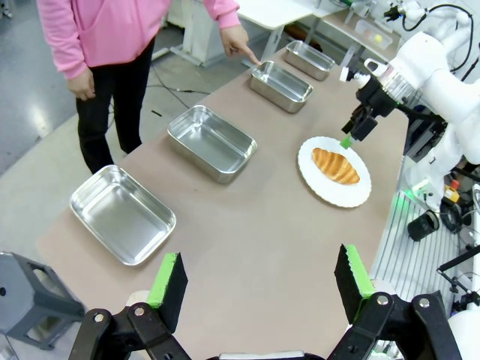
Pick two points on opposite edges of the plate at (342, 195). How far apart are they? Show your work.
Physical size ≈ 22.7 cm
Edges: (305, 141), (364, 201)
Size in pixels = √((364 − 305)² + (201 − 141)²) = 84 px
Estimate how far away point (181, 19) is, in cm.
226.7
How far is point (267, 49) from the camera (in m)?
1.483
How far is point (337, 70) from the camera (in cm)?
105.9
